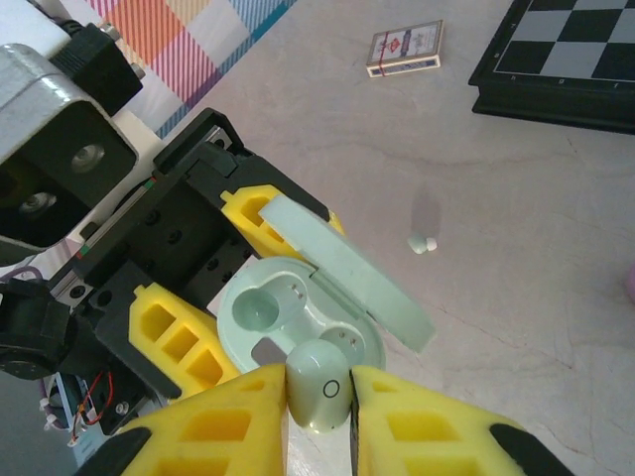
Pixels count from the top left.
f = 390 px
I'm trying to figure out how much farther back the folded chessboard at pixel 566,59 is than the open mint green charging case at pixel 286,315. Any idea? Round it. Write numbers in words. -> twenty-two centimetres
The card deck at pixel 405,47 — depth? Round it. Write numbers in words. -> forty-seven centimetres
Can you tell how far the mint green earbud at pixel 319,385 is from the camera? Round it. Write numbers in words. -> eight centimetres
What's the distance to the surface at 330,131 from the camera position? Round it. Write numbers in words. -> forty-nine centimetres
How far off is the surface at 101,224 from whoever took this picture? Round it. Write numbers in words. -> fifteen centimetres
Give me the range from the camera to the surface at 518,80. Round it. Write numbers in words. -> thirty-six centimetres
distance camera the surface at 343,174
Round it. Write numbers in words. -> forty-five centimetres
